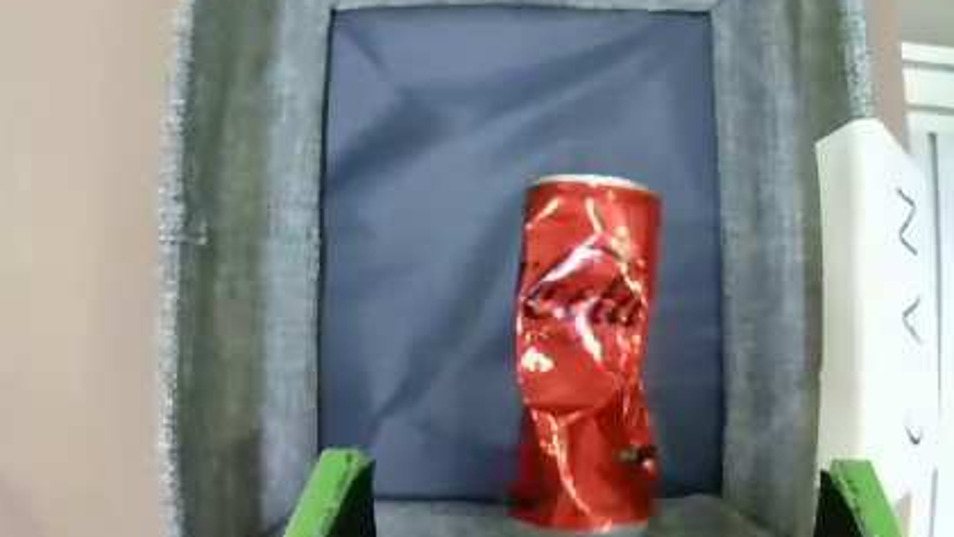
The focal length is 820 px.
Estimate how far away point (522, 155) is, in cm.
33.4
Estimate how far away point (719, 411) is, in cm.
32.3
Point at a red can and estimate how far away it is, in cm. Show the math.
Pixel: (592, 227)
Edges: (583, 529), (586, 178)
Apparent span = √((586 − 583)² + (529 − 178)²) = 351 px
Physical span ≈ 11.9 cm
Distance = focal length × physical span / apparent span = 820 × 11.9 / 351 = 27.8 cm
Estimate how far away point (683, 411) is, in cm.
32.3
